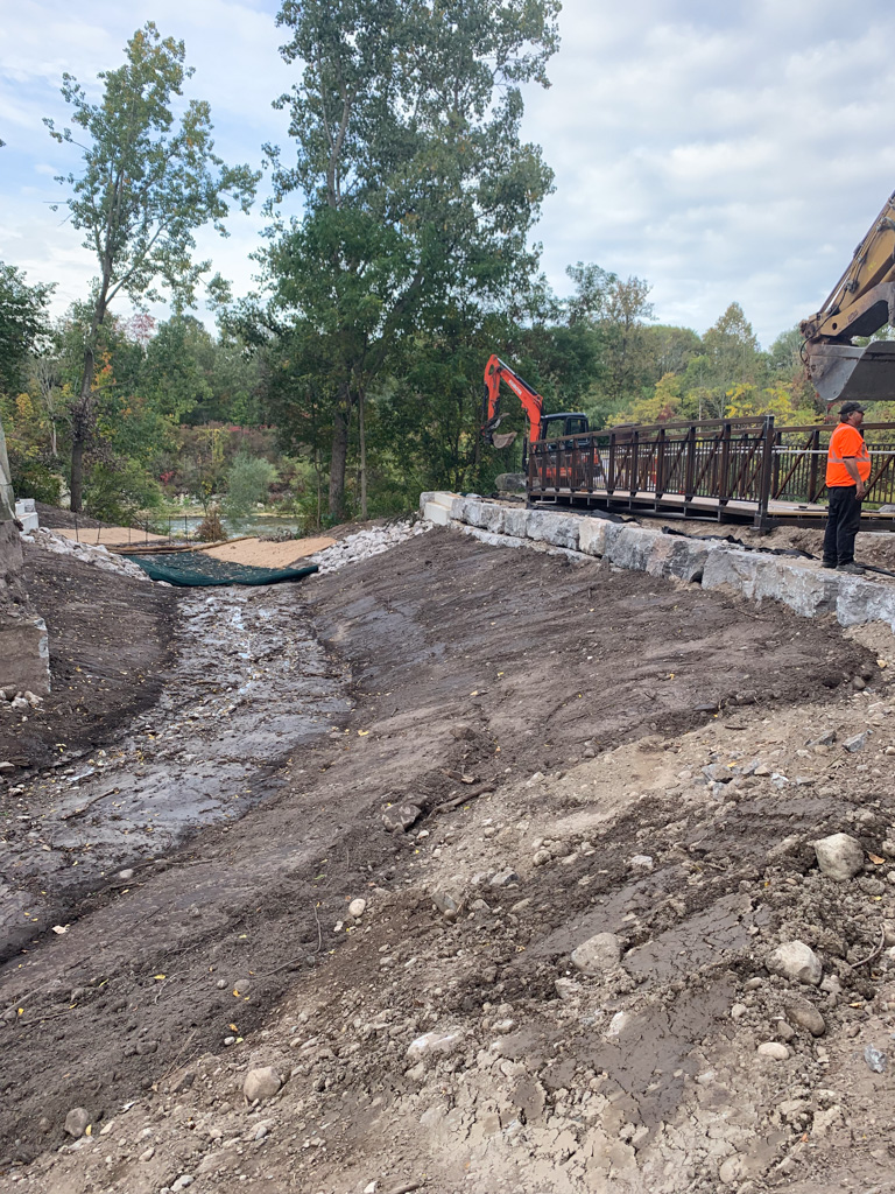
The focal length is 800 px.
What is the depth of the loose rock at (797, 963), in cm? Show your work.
Edge pixels: (767, 956), (821, 979)
Real span ≈ 19.5 cm
Span in the image = √((821 - 767)² + (979 - 956)²) = 59 px
Depth = focal length × real span / span in the image = 800 × 19.5 / 59 = 264.4 cm
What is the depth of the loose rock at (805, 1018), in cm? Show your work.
Edge pixels: (785, 1002), (826, 1029)
Real span ≈ 14.9 cm
Span in the image = √((826 - 785)² + (1029 - 1002)²) = 49 px
Depth = focal length × real span / span in the image = 800 × 14.9 / 49 = 243.3 cm
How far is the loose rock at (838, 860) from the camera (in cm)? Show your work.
Edge pixels: (833, 834), (847, 879)
Real span ≈ 18.3 cm
Span in the image = √((847 - 833)² + (879 - 834)²) = 47 px
Depth = focal length × real span / span in the image = 800 × 18.3 / 47 = 311.5 cm
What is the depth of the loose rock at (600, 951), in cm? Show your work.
Edge pixels: (570, 954), (622, 953)
Real span ≈ 19.6 cm
Span in the image = √((622 - 570)² + (954 - 953)²) = 52 px
Depth = focal length × real span / span in the image = 800 × 19.6 / 52 = 301.5 cm
